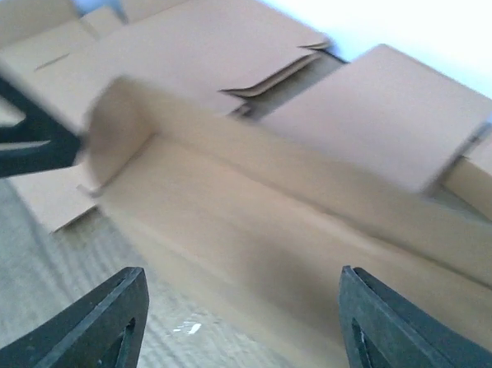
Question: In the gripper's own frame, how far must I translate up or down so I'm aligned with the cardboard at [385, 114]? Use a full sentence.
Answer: The up/down move of the end effector in its own frame that lines it up with the cardboard at [385, 114] is 3.4 cm down.

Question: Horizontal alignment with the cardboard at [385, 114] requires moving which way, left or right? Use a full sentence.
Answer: To line up with the cardboard at [385, 114], the gripper must shift right.

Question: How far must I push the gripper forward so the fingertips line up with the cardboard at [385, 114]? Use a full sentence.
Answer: The gripper's remaining advance to be level with the cardboard at [385, 114] is 31.8 cm.

